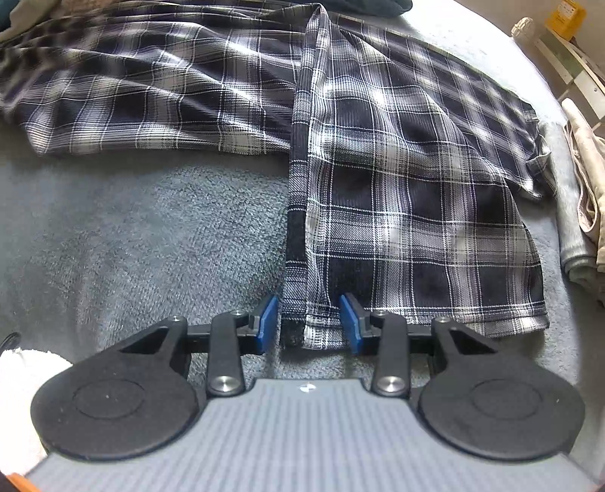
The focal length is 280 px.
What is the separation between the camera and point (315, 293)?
13.8 cm

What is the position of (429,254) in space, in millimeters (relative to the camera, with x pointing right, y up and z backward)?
(75, 2, -163)

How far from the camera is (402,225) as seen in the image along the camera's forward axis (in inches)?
6.37

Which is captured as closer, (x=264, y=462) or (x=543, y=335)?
(x=264, y=462)

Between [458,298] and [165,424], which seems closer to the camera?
[165,424]

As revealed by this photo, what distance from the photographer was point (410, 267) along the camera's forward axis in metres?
0.158

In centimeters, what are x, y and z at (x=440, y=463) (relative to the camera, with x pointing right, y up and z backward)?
(2.5, -3.9, -3.8)

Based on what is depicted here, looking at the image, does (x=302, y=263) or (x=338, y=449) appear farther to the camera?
(x=302, y=263)

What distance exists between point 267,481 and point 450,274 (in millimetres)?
162

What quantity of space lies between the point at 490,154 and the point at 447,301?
0.521 feet

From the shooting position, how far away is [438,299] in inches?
6.20

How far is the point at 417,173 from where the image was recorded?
0.541ft

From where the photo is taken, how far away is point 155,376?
0.200 feet

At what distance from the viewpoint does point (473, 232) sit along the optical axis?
17.0 cm

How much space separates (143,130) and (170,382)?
6.52 inches

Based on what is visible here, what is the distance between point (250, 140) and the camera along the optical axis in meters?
0.162

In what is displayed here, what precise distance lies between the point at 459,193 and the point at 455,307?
0.249 ft

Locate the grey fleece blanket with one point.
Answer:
(151, 235)
